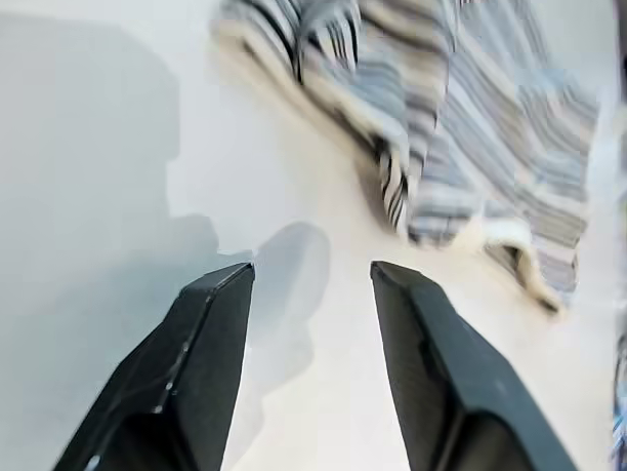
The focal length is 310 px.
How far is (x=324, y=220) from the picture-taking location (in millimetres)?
139

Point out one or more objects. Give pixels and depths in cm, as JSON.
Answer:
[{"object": "shirt", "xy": [451, 120], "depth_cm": 19.6}]

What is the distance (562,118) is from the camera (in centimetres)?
30.2

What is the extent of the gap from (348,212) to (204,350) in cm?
9.8

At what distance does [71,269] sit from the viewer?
8.6 cm

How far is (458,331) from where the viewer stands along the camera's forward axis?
6.1 cm

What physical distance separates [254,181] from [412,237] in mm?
84

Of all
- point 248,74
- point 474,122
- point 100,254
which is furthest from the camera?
point 474,122

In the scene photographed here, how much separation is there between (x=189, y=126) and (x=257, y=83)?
3.4 centimetres

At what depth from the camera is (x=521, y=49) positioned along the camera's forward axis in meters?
0.271

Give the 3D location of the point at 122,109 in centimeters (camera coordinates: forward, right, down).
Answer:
(10.0, -5.9, -3.9)

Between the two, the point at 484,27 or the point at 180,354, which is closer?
the point at 180,354

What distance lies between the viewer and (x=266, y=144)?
0.412 ft

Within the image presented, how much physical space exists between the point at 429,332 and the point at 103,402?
62mm

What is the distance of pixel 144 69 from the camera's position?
10.5cm

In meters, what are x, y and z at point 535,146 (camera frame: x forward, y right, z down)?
(0.271, 0.191, -0.076)

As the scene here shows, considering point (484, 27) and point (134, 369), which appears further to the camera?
point (484, 27)

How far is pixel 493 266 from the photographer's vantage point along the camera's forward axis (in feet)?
0.753
